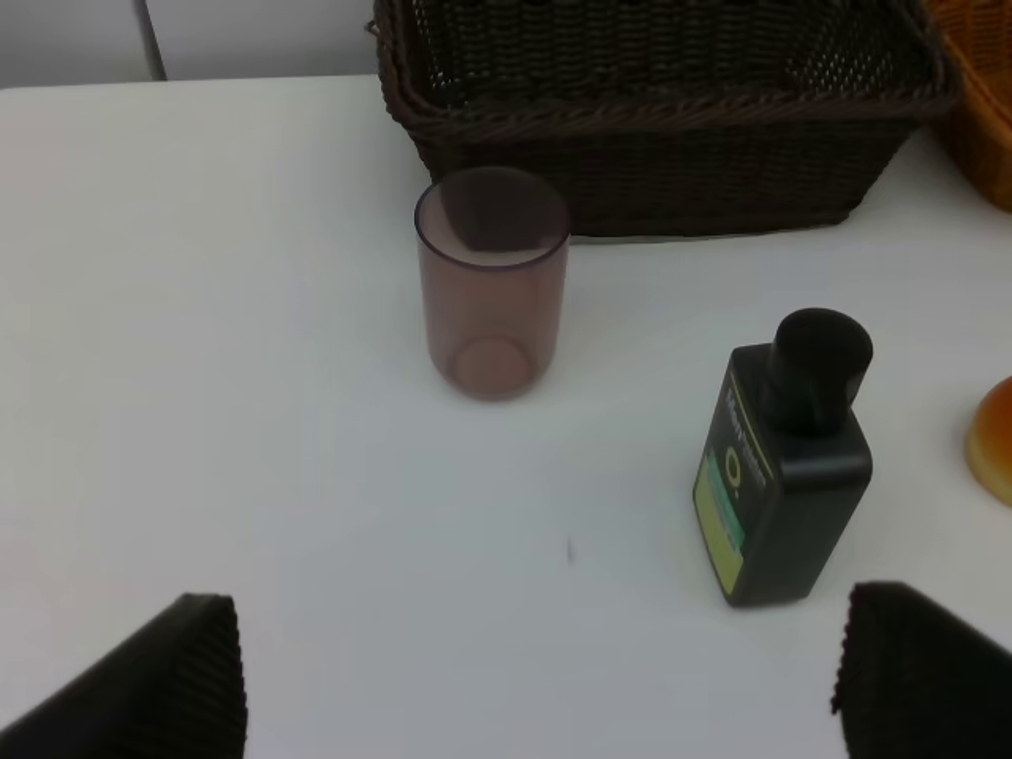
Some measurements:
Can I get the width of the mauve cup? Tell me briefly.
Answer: To fit around the mauve cup, the fingers should spread 63 mm.
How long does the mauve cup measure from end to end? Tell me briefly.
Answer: Judging from the image, the mauve cup is about 108 mm long.
